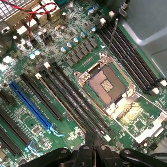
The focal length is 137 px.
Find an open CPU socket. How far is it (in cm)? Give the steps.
Pixel: (106, 84)
Edge pixels: (91, 66), (126, 111)
Size in the image = √((126 − 91)² + (111 − 66)²) = 57 px
Actual size ≈ 10.0 cm
Distance = focal length × actual size / size in the image = 137 × 10.0 / 57 = 24.0 cm
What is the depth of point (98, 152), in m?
0.10
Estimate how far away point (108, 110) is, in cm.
23.1
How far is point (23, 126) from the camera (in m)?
0.21
